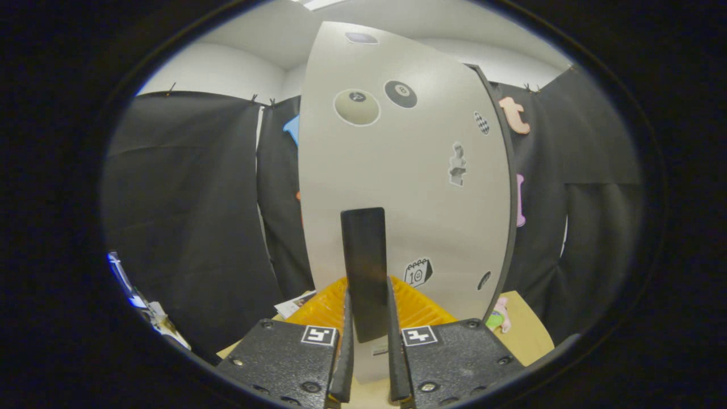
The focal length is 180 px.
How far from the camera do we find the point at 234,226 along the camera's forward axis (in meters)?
0.780

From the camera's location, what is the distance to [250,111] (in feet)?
2.724

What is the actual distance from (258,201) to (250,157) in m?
0.315

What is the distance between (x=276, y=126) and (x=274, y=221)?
0.670 m

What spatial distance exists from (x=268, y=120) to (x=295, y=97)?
242 mm

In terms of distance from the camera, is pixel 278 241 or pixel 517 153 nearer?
pixel 517 153

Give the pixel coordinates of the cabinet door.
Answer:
(397, 170)

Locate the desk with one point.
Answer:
(531,335)

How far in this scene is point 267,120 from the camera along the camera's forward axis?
36.95 inches

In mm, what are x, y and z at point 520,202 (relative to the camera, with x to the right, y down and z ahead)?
(796, -24, 710)

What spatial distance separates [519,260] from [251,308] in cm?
159.6

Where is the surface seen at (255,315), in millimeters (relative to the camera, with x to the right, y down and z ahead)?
(-692, 763, 742)

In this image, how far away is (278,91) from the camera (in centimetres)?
130.2

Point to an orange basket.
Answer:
[420,309]

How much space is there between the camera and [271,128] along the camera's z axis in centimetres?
93.0

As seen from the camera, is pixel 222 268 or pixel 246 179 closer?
pixel 222 268

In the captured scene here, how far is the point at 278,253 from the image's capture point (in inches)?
36.82

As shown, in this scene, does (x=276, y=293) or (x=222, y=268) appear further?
(x=276, y=293)

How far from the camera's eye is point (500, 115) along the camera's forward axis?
264 mm

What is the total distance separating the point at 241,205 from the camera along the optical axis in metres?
0.828
